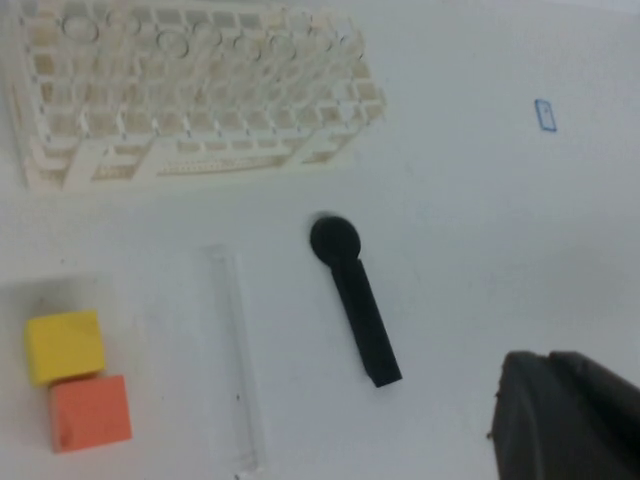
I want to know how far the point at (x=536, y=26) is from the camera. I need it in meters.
approximately 0.66 m
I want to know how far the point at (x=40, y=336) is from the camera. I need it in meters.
approximately 0.33 m
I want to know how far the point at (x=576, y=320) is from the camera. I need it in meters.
approximately 0.56 m
